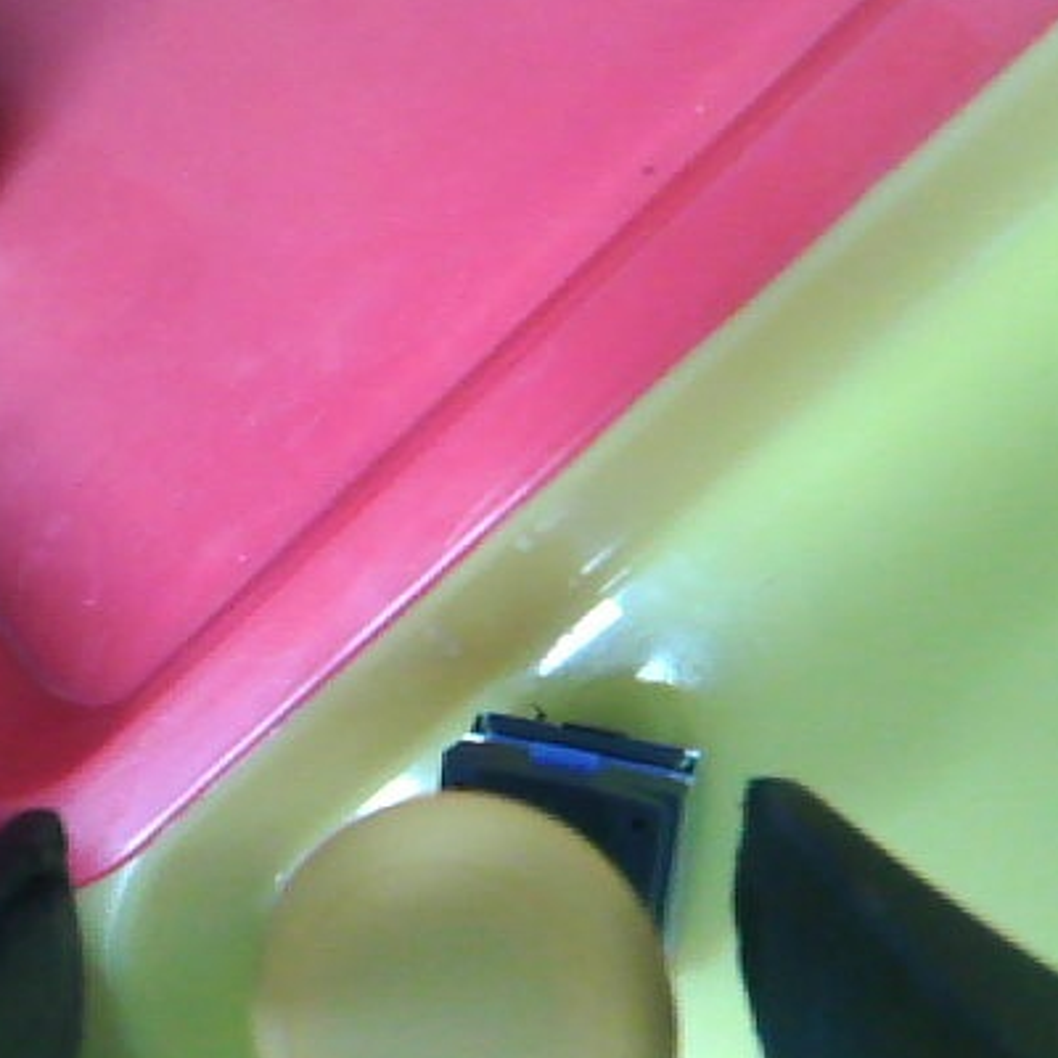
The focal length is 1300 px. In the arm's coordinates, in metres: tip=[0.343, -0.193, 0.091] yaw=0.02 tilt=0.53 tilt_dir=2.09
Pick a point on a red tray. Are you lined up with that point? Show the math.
Red tray: pixel (25, 506)
Where the gripper would land: (425, 900)
Gap right in the picture ≈ -0.085 m
Gap up in the picture ≈ 0.048 m
Picture right, in the arm's axes = (cos(yaw), sin(yaw)) = (cos(0.02), sin(0.02)) = (1.000, 0.020)
Picture up, in the arm's axes = (-sin(yaw), cos(yaw)) = (-0.020, 1.000)
Move = gap right · picture right + gap up · picture up = -0.085 · (1.000, 0.020) + 0.048 · (-0.020, 1.000) = (-0.086, 0.046) m
New position = tip + move = (0.343, -0.193) + (-0.086, 0.046) = (0.257, -0.147) m
Distance to move = √((-0.086)² + 0.046²) = 0.098 m
Lined up (within 0.02 m)? 0.098 ≥ 0.02, so no
